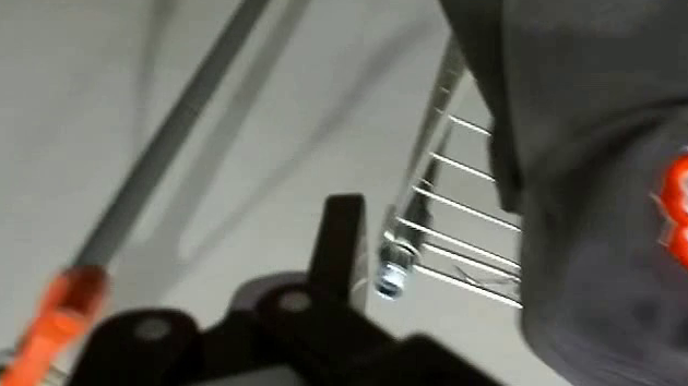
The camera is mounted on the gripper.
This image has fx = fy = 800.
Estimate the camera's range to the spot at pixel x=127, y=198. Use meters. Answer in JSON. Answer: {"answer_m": 0.740}
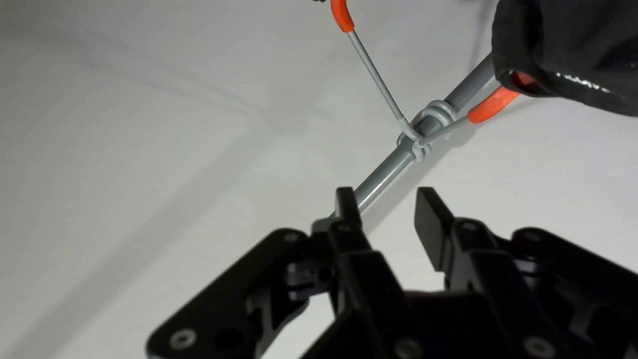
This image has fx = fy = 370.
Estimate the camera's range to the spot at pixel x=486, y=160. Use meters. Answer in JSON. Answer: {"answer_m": 0.636}
